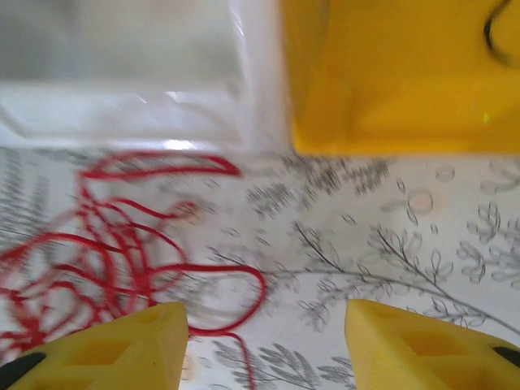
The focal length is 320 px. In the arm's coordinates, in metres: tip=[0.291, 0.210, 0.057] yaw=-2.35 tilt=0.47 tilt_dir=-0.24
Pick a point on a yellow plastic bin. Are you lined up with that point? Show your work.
Yellow plastic bin: pixel (392, 76)
Spot straight below the gripper: (291, 273)
Gap right in the image ≈ 0.041 m
Gap up in the image ≈ 0.078 m
Image right, in the arm's axes = (cos(yaw), sin(yaw)) = (cos(-2.35), sin(-2.35)) = (-0.703, -0.711)
Image up, in the arm's axes = (-sin(yaw), cos(yaw)) = (0.711, -0.703)
Move = gap right * image right + gap up * image up = 0.041 * (-0.703, -0.711) + 0.078 * (0.711, -0.703) = (0.027, -0.084) m
New position = tip + move = (0.291, 0.210) + (0.027, -0.084) = (0.318, 0.126) m
Distance to move = sqrt(0.027^2 + (-0.084)^2) = 0.088 m
Lined up (within 0.02 m)? 0.088 >= 0.02, so no
